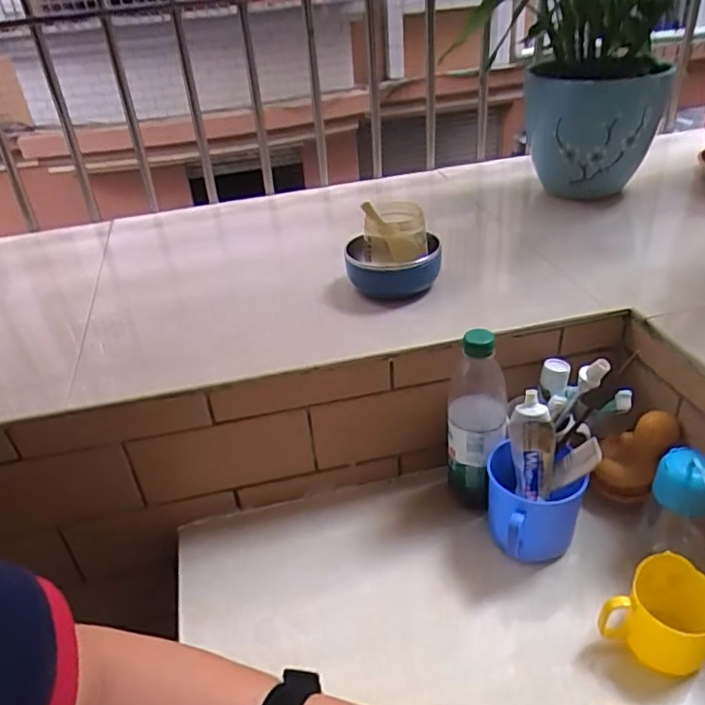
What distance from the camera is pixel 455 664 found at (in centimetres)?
56.7

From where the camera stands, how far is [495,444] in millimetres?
635

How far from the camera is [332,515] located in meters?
0.71

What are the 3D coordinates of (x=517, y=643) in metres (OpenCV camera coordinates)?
(0.155, 0.274, 0.570)

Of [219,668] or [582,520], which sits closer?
[219,668]

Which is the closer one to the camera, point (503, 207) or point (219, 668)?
point (219, 668)

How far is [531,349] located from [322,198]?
0.50 meters

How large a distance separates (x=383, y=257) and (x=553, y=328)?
22.3 centimetres

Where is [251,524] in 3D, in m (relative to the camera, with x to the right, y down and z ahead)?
(-0.118, 0.201, 0.708)

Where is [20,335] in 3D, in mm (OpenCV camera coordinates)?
(-558, -29, 1018)

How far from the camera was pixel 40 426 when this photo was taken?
23.97 inches

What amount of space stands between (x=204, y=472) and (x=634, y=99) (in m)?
0.73

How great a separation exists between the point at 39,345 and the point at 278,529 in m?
0.60

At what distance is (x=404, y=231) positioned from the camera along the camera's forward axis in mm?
701

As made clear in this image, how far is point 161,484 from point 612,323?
53.6cm

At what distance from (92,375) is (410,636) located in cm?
70.7

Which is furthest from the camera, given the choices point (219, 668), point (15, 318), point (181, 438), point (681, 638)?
point (15, 318)

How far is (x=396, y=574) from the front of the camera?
645 mm

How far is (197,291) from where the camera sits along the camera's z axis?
2.934 ft

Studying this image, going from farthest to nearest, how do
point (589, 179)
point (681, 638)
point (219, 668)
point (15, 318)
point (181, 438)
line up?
point (15, 318) > point (589, 179) > point (181, 438) > point (681, 638) > point (219, 668)

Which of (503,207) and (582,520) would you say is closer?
(582,520)

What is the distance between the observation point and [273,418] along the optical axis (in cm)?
66.4

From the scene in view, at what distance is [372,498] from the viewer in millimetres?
724
